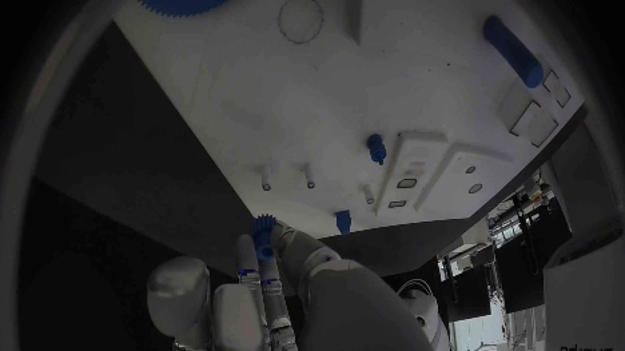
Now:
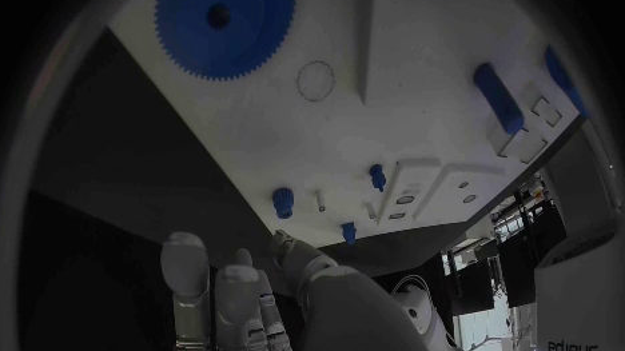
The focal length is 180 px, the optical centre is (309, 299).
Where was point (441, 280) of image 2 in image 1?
[437, 286]
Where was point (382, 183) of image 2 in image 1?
[382, 157]
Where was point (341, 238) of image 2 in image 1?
[335, 229]
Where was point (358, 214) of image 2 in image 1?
[354, 199]
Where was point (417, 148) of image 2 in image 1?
[421, 118]
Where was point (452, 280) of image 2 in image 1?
[448, 286]
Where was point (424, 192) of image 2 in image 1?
[428, 176]
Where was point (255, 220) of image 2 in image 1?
[237, 203]
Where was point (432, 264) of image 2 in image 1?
[428, 269]
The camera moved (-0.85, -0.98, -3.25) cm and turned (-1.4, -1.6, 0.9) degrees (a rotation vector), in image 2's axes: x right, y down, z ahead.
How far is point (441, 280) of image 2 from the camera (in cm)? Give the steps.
Match in image 1: (437, 286)
Lens distortion: too large to triangulate
Depth by eye ≈ 130.2 cm
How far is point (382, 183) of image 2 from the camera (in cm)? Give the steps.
Match in image 1: (382, 157)
Lens distortion: too large to triangulate
Depth by eye ≈ 15.3 cm
